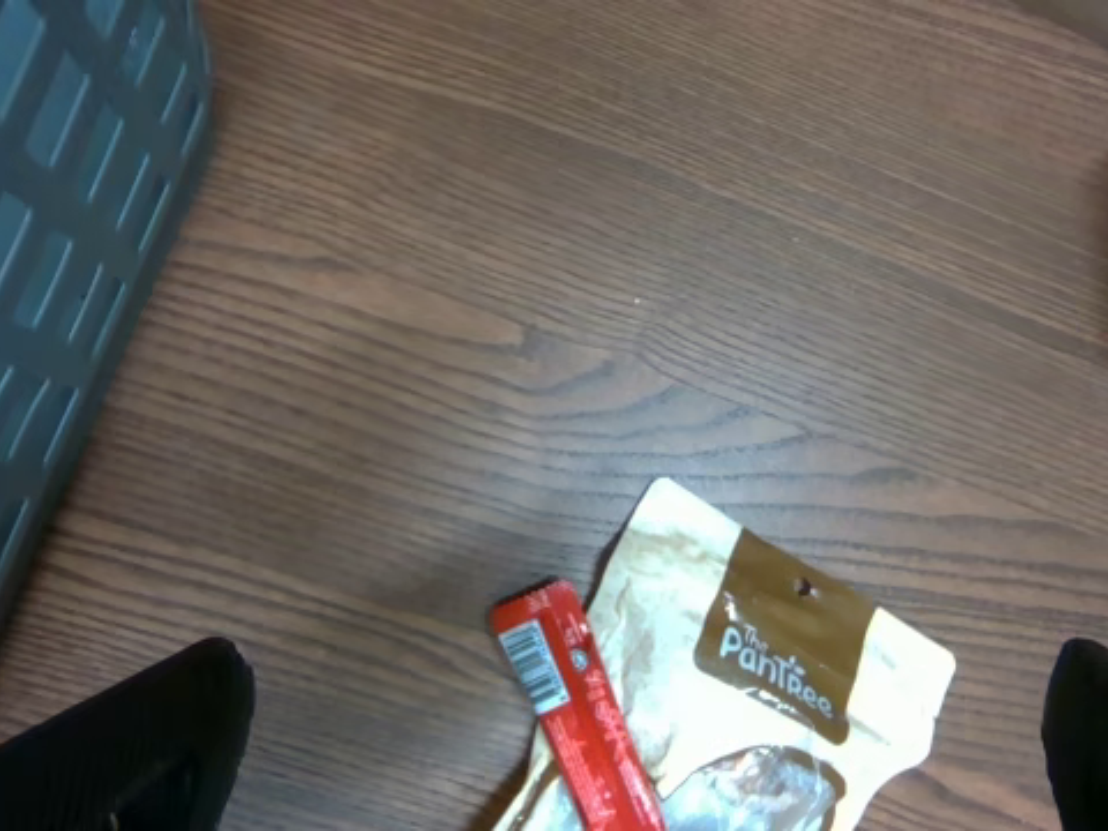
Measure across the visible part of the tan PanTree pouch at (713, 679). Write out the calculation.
Physical size ≈ 13.8 cm
Opposite edges: (591, 606), (884, 782)
Size in the image = √((884 − 591)² + (782 − 606)²) = 342 px
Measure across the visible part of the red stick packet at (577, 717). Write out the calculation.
Physical size ≈ 2.8 cm
Opposite edges: (545, 731), (616, 702)
Size in the image = √((616 − 545)² + (731 − 702)²) = 77 px
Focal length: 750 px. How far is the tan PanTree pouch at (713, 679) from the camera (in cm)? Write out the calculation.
Depth = focal length × physical size ÷ size in the image = 750 × 13.8 ÷ 342 = 30.3 cm
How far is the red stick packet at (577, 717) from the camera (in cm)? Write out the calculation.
Depth = focal length × physical size ÷ size in the image = 750 × 2.8 ÷ 77 = 27.3 cm
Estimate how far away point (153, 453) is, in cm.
27.5
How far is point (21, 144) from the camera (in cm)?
16.8
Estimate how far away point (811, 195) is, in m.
0.346
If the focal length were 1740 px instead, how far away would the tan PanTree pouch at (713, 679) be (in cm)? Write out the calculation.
Depth = focal length × physical size ÷ size in the image = 1740 × 13.8 ÷ 342 = 70.2 cm
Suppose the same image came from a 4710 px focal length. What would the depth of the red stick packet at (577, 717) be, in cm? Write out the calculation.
Depth = focal length × physical size ÷ size in the image = 4710 × 2.8 ÷ 77 = 171.3 cm
